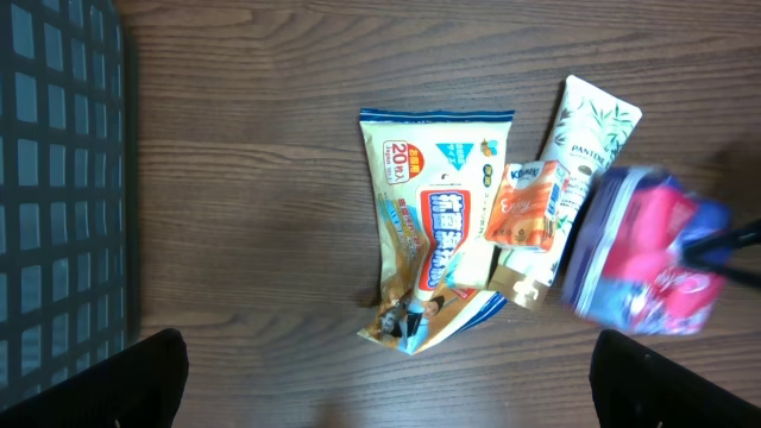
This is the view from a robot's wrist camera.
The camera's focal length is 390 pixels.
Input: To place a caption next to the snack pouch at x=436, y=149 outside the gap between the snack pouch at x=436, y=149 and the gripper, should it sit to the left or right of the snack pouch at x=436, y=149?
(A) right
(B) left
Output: A
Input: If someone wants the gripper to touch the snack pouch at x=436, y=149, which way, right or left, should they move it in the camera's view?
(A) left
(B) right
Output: B
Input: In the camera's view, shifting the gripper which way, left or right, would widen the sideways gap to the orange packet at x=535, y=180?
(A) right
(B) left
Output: B
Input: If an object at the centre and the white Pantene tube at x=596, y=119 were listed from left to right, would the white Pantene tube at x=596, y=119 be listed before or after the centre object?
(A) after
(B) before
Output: A
